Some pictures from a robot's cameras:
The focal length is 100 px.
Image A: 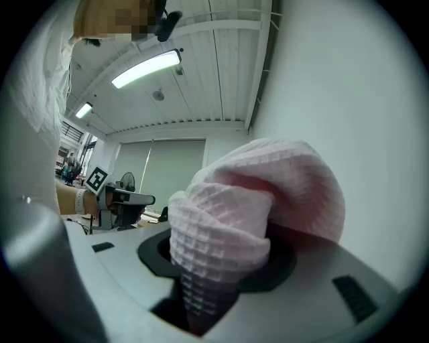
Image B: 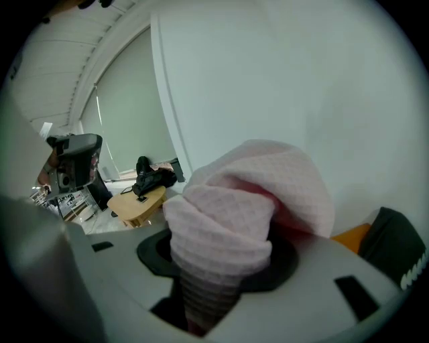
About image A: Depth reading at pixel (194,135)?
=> The camera is 246 centimeters from pixel (194,135).
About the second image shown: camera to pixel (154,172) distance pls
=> About 104 centimeters.
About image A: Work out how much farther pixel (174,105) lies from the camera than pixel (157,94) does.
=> About 67 centimeters further away.
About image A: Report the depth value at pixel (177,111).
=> It's 208 centimeters away.
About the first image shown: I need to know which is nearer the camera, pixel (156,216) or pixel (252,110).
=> The closer one is pixel (252,110).
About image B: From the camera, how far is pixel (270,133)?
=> It's 65 centimeters away.
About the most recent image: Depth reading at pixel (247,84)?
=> The camera is 54 centimeters from pixel (247,84).
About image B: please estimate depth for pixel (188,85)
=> That's 62 centimeters.
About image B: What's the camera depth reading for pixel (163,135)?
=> Around 107 centimeters.
